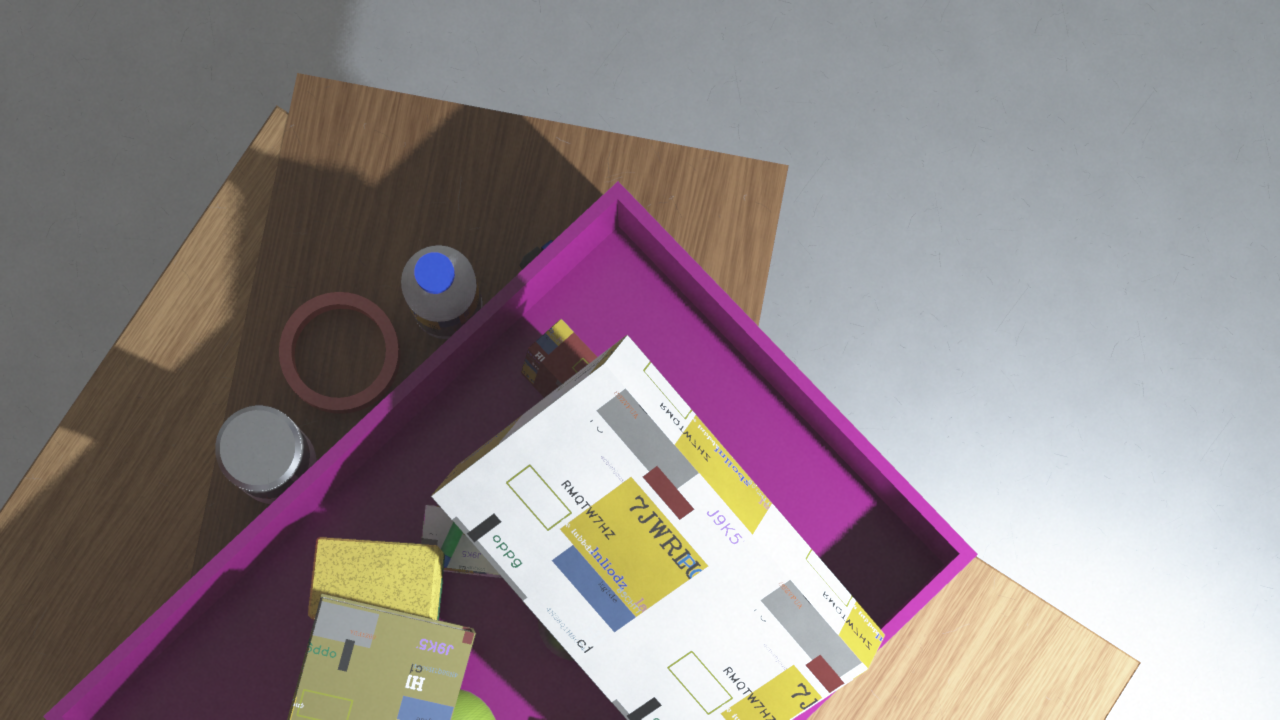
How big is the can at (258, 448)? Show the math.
Physical size ≈ 7.0 cm
Endpoints: (229, 417), (291, 483)
Size in the image = √((291 - 229)² + (483 - 417)²) = 91 px
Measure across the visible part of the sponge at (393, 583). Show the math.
Physical size ≈ 10.1 cm
Endpoints: (312, 578), (441, 586)
Size in the image = √((441 - 312)² + (586 - 578)²) = 129 px
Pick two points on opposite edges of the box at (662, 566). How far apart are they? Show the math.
Physical size ≈ 19.7 cm
Endpoints: (566, 649), (756, 486)
Size in the image = √((756 - 566)² + (649 - 486)²) = 250 px
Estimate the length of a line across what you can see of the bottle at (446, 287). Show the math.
Physical size ≈ 5.6 cm
Endpoints: (409, 306), (474, 274)
Size in the image = √((474 - 409)² + (306 - 274)²) = 72 px
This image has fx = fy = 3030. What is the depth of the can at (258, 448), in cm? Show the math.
Distance = focal length × physical size / size in the image = 3030 × 7.0 / 91 = 233.1 cm
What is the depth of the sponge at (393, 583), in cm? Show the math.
Distance = focal length × physical size / size in the image = 3030 × 10.1 / 129 = 237.2 cm
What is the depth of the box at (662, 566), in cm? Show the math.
Distance = focal length × physical size / size in the image = 3030 × 19.7 / 250 = 238.8 cm
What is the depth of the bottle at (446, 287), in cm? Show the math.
Distance = focal length × physical size / size in the image = 3030 × 5.6 / 72 = 235.7 cm
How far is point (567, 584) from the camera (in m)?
2.28
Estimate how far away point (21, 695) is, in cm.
242.0
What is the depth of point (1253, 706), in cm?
308.0
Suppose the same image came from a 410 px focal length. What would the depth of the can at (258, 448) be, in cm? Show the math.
Distance = focal length × physical size / size in the image = 410 × 7.0 / 91 = 31.5 cm
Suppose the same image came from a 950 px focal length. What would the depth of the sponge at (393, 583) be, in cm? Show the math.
Distance = focal length × physical size / size in the image = 950 × 10.1 / 129 = 74.4 cm
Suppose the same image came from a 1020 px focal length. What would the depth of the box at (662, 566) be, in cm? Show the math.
Distance = focal length × physical size / size in the image = 1020 × 19.7 / 250 = 80.4 cm
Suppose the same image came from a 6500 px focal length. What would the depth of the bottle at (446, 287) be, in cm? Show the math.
Distance = focal length × physical size / size in the image = 6500 × 5.6 / 72 = 505.6 cm
